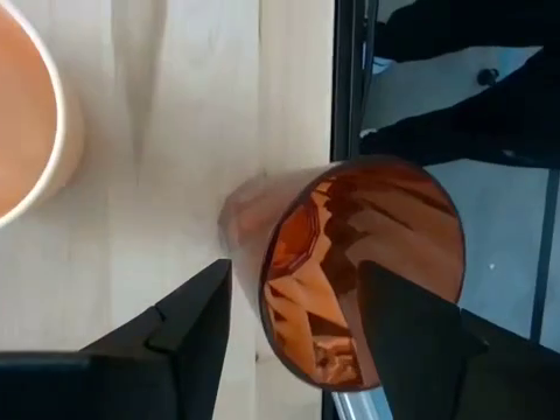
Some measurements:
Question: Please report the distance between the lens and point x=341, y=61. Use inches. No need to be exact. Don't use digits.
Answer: ten inches

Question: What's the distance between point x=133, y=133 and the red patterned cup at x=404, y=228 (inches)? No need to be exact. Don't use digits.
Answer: six inches

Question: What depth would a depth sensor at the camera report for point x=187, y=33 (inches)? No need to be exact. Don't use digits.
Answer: eight inches

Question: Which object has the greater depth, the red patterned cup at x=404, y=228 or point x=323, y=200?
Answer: point x=323, y=200

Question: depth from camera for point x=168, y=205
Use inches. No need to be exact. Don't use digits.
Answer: nine inches

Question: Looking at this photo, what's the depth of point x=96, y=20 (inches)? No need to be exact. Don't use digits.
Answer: eight inches

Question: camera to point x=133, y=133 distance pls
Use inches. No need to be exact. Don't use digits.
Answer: eight inches

